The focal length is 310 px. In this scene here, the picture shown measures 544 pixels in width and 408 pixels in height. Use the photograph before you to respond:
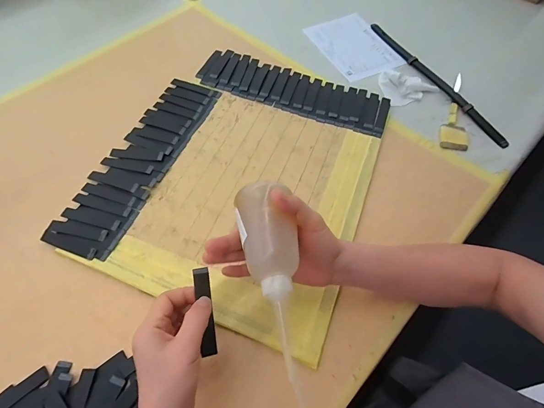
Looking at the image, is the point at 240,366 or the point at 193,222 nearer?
the point at 240,366

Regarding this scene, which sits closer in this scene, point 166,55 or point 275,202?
point 275,202

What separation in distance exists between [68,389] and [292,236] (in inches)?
12.47

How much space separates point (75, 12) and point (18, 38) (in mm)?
146

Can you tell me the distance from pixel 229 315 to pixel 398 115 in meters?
0.470

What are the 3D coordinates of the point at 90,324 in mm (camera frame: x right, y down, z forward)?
(-234, 155, 394)

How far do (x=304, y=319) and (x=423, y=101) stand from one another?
0.492 m

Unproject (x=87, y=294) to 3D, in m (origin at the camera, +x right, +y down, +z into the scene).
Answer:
(-0.249, 0.123, 0.413)

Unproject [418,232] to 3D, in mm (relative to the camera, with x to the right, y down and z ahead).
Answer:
(217, 42, 453)

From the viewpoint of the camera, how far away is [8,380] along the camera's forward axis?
36.6 centimetres

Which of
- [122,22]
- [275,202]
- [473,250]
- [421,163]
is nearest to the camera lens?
[275,202]

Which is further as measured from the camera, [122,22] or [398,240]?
[122,22]

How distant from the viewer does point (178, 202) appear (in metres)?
0.479

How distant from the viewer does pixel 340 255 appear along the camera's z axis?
1.120 ft

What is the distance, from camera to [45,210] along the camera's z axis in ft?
1.539

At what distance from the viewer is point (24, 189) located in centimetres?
49.4

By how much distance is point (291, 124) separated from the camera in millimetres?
566

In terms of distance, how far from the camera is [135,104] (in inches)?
22.70

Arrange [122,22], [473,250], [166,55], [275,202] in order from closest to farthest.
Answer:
[275,202]
[473,250]
[166,55]
[122,22]

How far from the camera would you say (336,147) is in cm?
54.1

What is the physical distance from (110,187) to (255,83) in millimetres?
336

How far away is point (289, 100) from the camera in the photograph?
0.595 m

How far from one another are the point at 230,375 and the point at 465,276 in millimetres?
299
